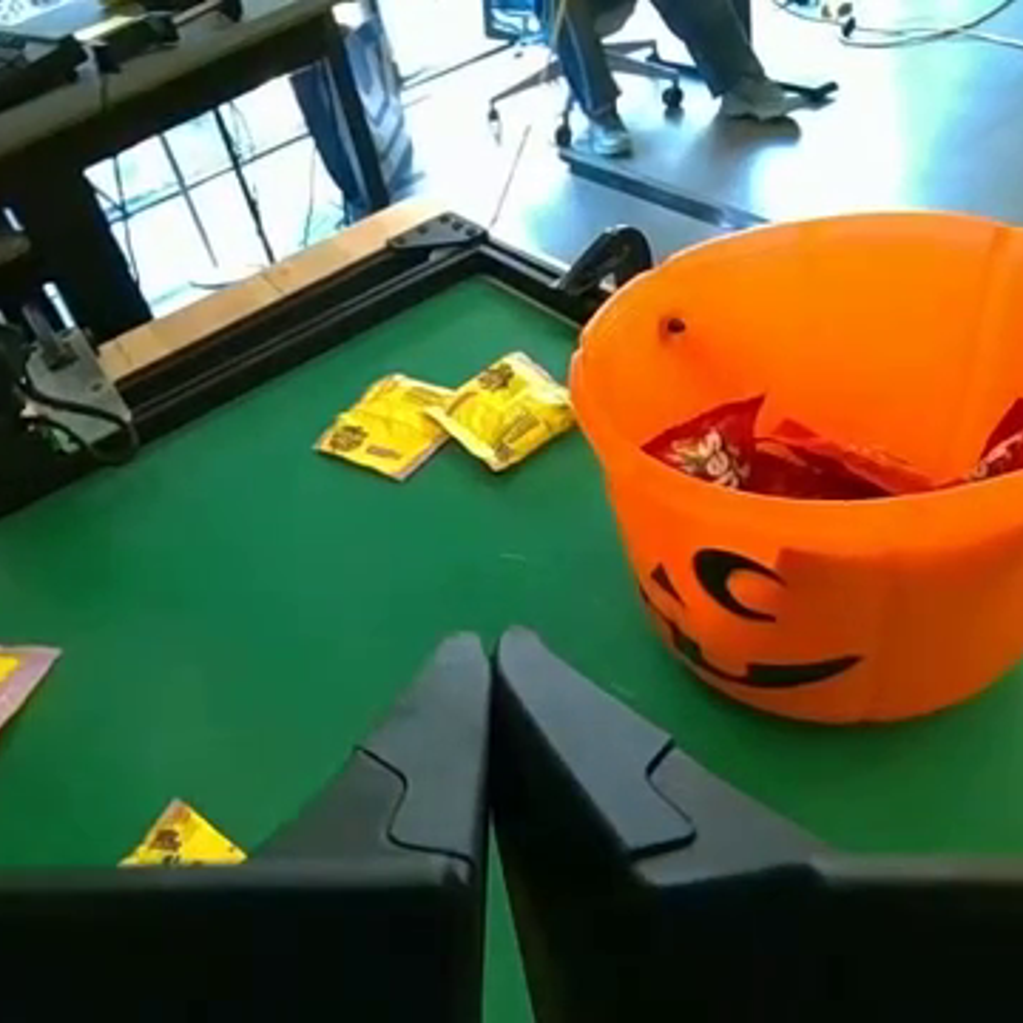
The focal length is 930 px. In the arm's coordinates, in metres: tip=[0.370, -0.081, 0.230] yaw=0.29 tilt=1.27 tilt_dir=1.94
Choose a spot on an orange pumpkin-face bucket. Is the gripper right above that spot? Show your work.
Orange pumpkin-face bucket: at (848, 609)
Where the gripper would land: below the image
Offset right in the image ≈ 0.092 m
Offset up in the image ≈ 0.127 m
Image right, in the arm's axes = (cos(yaw), sin(yaw)) = (cos(0.29), sin(0.29)) = (0.958, 0.286)
Image up, in the arm's axes = (-sin(yaw), cos(yaw)) = (-0.286, 0.958)
Move = offset right * image right + offset up * image up = 0.092 * (0.958, 0.286) + 0.127 * (-0.286, 0.958) = (0.052, 0.148) m
Target = tip + move = (0.370, -0.081) + (0.052, 0.148) = (0.422, 0.067) m
Distance to move = sqrt(0.052^2 + 0.148^2) = 0.157 m
Lined up (within 0.02 m)? 0.157 >= 0.02, so no
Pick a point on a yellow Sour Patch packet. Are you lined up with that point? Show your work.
Yellow Sour Patch packet: at (171, 839)
Where the gripper would land: below the image
Offset right in the image ≈ -0.171 m
Offset up in the image ≈ 0.141 m
Image right, in the arm's axes = (cos(yaw), sin(yaw)) = (cos(0.29), sin(0.29)) = (0.958, 0.286)
Image up, in the arm's axes = (-sin(yaw), cos(yaw)) = (-0.286, 0.958)
Move = offset right * image right + offset up * image up = -0.171 * (0.958, 0.286) + 0.141 * (-0.286, 0.958) = (-0.204, 0.086) m
Target = tip + move = (0.370, -0.081) + (-0.204, 0.086) = (0.166, 0.005) m
Distance to move = sqrt((-0.204)^2 + 0.086^2) = 0.221 m
Lined up (within 0.02 m)? 0.221 >= 0.02, so no
